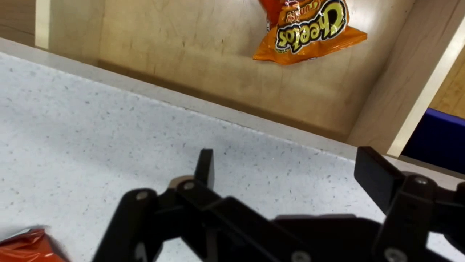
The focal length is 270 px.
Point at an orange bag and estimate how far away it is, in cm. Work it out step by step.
Pixel: (310, 33)
Edges: (269, 32), (363, 32)
Apparent size = 363 − 269 = 94 px
Physical size ≈ 10.1 cm
Distance = focal length × physical size ÷ apparent size = 270 × 10.1 ÷ 94 = 29.0 cm
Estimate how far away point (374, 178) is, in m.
0.137
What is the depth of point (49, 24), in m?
0.245
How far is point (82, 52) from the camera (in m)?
0.304
